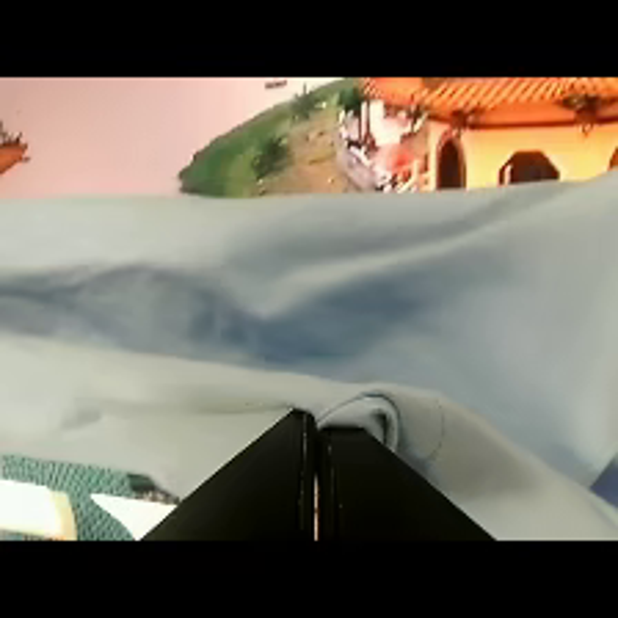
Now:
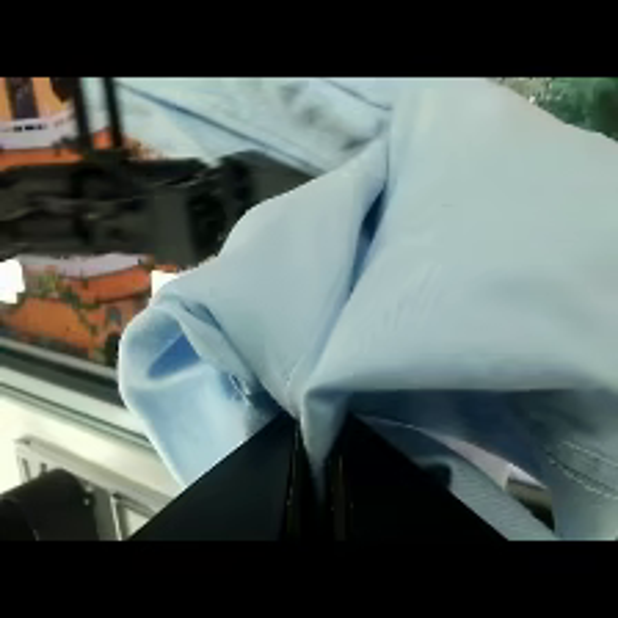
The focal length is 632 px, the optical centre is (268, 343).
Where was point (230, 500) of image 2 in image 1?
on the gripper
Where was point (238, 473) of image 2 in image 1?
on the gripper
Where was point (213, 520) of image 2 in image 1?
on the gripper
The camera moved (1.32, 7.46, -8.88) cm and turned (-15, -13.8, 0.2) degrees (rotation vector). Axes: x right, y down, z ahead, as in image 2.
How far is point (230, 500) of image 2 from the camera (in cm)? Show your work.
Match in image 1: it moves with the camera, so can't triangulate
Estimated depth ≈ 11.6 cm
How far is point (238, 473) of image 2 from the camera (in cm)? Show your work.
Match in image 1: it moves with the camera, so can't triangulate
Estimated depth ≈ 12.8 cm
